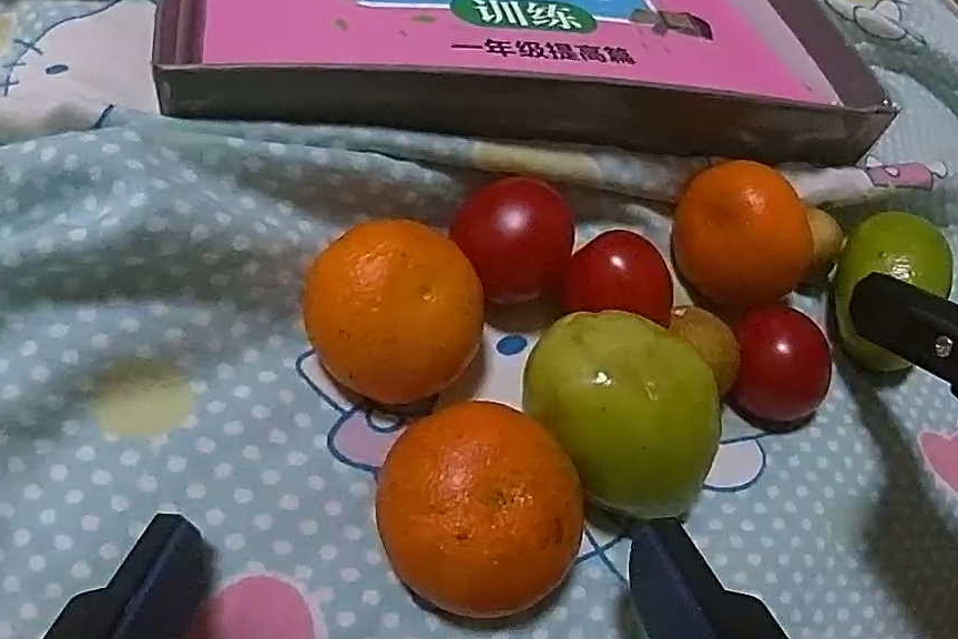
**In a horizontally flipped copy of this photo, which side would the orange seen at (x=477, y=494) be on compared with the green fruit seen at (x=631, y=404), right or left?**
right

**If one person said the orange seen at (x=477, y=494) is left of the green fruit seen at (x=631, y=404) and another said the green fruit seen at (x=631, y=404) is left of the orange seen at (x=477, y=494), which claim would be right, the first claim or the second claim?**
the first claim

